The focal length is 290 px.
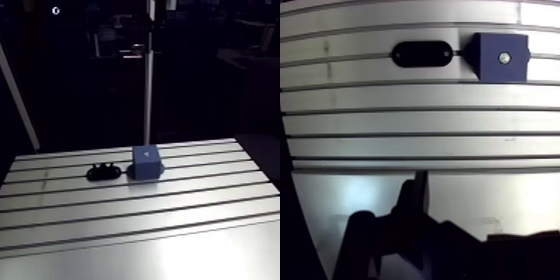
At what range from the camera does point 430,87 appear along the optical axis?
1.649 feet

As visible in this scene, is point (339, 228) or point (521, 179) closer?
point (521, 179)

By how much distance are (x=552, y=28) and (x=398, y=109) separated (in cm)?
32.0

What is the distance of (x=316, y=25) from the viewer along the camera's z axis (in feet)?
1.554

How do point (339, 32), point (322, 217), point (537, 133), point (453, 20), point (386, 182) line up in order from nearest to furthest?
point (453, 20) < point (339, 32) < point (537, 133) < point (386, 182) < point (322, 217)

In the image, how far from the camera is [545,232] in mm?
597

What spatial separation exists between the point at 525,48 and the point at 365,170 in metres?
0.380

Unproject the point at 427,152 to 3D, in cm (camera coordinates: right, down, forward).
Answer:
(1.5, 2.4, 55.0)

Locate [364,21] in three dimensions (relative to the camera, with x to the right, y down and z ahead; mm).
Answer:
(-101, -208, 466)

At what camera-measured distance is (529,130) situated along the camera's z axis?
1.694 ft

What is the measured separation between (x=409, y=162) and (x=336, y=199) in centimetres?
18.4

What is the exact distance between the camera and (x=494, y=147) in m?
0.537

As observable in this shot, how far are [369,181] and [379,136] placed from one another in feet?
0.315

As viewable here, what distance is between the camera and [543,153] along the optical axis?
531 millimetres

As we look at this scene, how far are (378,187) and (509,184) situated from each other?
0.875 feet

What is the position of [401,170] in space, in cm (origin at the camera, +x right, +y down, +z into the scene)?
(-3.7, 6.0, 57.0)

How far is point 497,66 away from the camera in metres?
0.411

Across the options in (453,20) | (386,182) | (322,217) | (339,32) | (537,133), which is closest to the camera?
(453,20)

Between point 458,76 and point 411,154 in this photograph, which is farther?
point 411,154

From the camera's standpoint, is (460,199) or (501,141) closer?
(501,141)

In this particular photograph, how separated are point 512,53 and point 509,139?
0.599 ft

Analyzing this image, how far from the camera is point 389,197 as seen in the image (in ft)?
1.923

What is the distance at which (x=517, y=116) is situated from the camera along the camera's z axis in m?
0.509
